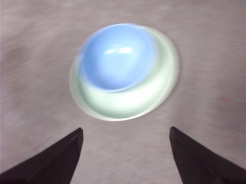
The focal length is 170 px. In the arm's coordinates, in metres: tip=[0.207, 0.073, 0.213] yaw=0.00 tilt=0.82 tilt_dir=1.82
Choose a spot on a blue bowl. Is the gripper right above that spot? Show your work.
Blue bowl: at (116, 56)
Going straight down, the gripper lands at: (154, 154)
Gap right in the image: about -0.067 m
Gap up in the image: about 0.195 m
Image right, in the arm's axes = (cos(yaw), sin(yaw)) = (cos(0.00), sin(0.00)) = (1.000, 0.000)
Image up, in the arm's axes = (-sin(yaw), cos(yaw)) = (0.000, 1.000)
Move = gap right * image right + gap up * image up = -0.067 * (1.000, 0.000) + 0.195 * (0.000, 1.000) = (-0.067, 0.195) m
New position = tip + move = (0.207, 0.073) + (-0.067, 0.195) = (0.140, 0.268) m
Length of the move = sqrt((-0.067)^2 + 0.195^2) = 0.206 m
Lined up (within 0.02 m)? 0.206 >= 0.02, so no
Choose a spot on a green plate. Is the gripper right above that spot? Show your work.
Green plate: at (127, 101)
Going straight down, the gripper lands at: (154, 154)
Gap right in the image: about -0.045 m
Gap up in the image: about 0.093 m
Image right, in the arm's axes = (cos(yaw), sin(yaw)) = (cos(0.00), sin(0.00)) = (1.000, 0.000)
Image up, in the arm's axes = (-sin(yaw), cos(yaw)) = (0.000, 1.000)
Move = gap right * image right + gap up * image up = -0.045 * (1.000, 0.000) + 0.093 * (0.000, 1.000) = (-0.045, 0.093) m
New position = tip + move = (0.207, 0.073) + (-0.045, 0.093) = (0.162, 0.166) m
Length of the move = sqrt((-0.045)^2 + 0.093^2) = 0.103 m
Lined up (within 0.02 m)? 0.103 >= 0.02, so no
